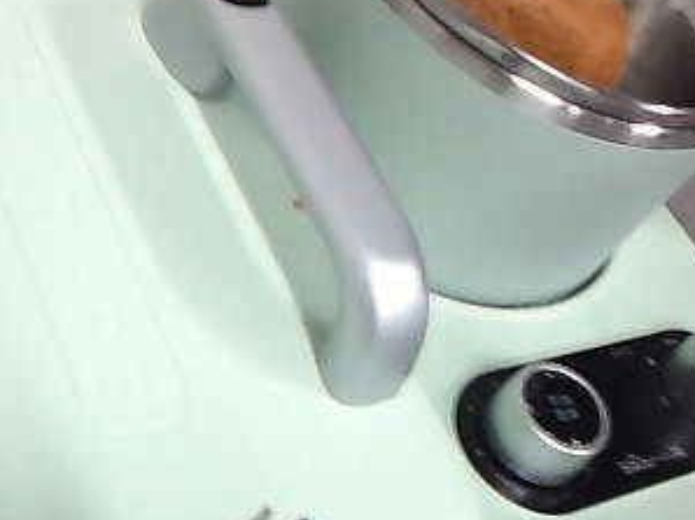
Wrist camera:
Tell me how far into the scene pixel (409, 96) sits, measured from the camera.
[A] 31.4 cm
[B] 18.5 cm
Answer: [A]
Tell me how far into the scene pixel (479, 348) sits, measured from the camera.
[A] 58.3 cm
[B] 35.0 cm
Answer: [B]
Tell me how far into the scene pixel (290, 413) sits, measured from the camera.
[A] 26.4 cm
[B] 13.4 cm
Answer: [A]
Tell me how far into the scene pixel (607, 481) sits, measured from the camera.
[A] 18.4 cm
[B] 33.4 cm
Answer: [B]
Tell me how far into the scene pixel (316, 311) sits, measured from the camera.
[A] 28.1 cm
[B] 13.6 cm
[C] 58.1 cm
Answer: [A]
Tell me how far into the scene pixel (309, 64) sits, measured from the camera.
[A] 14.8 cm
[B] 57.3 cm
[C] 29.1 cm
Answer: [C]
